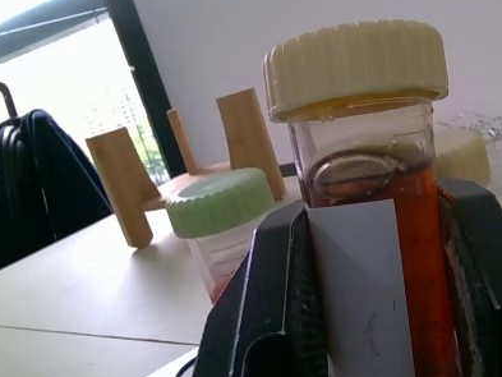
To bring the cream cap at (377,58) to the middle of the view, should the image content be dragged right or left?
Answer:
left
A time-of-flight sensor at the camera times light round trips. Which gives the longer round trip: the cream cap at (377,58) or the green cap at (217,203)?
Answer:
the green cap
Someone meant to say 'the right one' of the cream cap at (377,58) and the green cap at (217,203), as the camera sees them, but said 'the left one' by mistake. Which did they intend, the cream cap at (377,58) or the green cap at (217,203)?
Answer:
the cream cap
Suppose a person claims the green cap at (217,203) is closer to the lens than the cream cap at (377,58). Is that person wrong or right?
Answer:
wrong
